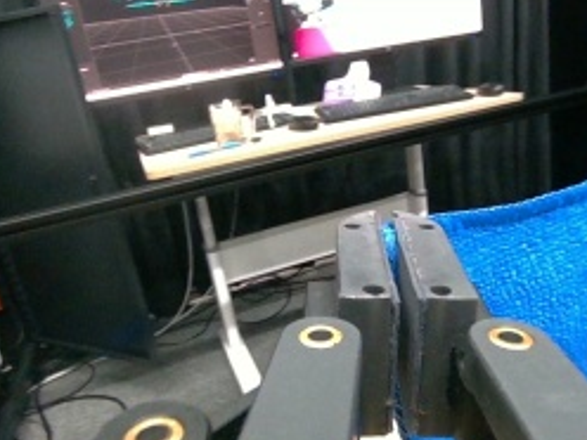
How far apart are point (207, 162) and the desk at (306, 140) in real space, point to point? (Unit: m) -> Somewhere around 0.23 m.
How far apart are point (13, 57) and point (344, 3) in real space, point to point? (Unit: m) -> Somewhere around 0.91 m.
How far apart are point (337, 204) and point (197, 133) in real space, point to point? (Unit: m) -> Somewhere around 0.90 m.
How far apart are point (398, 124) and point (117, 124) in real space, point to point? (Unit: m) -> Somewhere around 1.02 m.
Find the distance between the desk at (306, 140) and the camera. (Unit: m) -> It's 1.19 m away.
